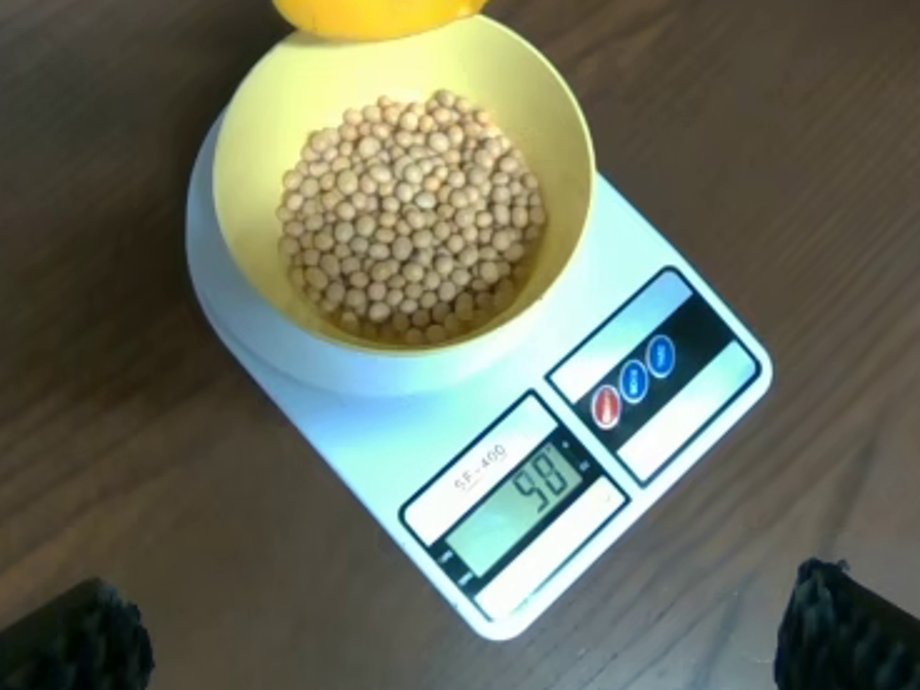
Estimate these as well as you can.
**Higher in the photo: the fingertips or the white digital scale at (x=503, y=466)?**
The white digital scale at (x=503, y=466)

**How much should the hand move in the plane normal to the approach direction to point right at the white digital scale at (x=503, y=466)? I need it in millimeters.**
Right 15 millimeters, then down 100 millimeters

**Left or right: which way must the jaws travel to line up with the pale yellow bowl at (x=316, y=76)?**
Left

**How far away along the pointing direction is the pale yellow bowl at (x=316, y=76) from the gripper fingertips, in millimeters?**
~218 millimeters

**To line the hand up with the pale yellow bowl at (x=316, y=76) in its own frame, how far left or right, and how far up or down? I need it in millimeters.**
Left 50 millimeters, then up 31 millimeters

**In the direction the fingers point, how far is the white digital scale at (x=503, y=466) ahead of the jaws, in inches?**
~6.9 inches

